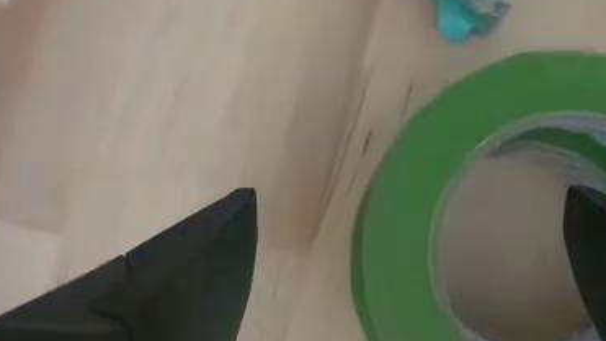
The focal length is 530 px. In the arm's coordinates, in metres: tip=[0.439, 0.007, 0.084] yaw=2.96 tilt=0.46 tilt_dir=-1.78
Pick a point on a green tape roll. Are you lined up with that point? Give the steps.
Green tape roll: pixel (593, 106)
Where the gripper would land: (400, 198)
Error right in the picture ~ 0.058 m
Error up in the picture ~ 0.028 m
Picture right, in the arm's axes = (cos(yaw), sin(yaw)) = (cos(2.96), sin(2.96)) = (-0.984, 0.181)
Picture up, in the arm's axes = (-sin(yaw), cos(yaw)) = (-0.181, -0.984)
Move = error right * picture right + error up * picture up = 0.058 * (-0.984, 0.181) + 0.028 * (-0.181, -0.984) = (-0.062, -0.017) m
Target = tip + move = (0.439, 0.007) + (-0.062, -0.017) = (0.377, -0.010) m
Length of the move = sqrt((-0.062)**2 + (-0.017)**2) = 0.064 m
Lined up (within 0.02 m)? 0.064 >= 0.02, so no
